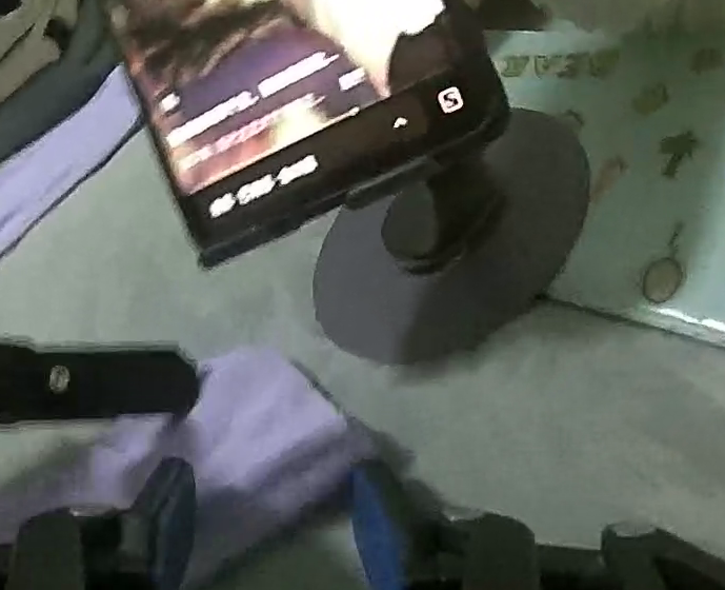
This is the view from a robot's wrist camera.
Seen from the camera, which is farther off, pixel 550,52 or pixel 339,428?
pixel 550,52
Figure out whether pixel 421,113 or pixel 150,249 is nearer the camera.
pixel 421,113
What's the depth to pixel 144,541? Round it.
approximately 9 cm
How far into the scene is pixel 595,43, counting from the camera? Round it.
approximately 22 cm
Report the depth value at pixel 637,581. Round it.
approximately 8 cm
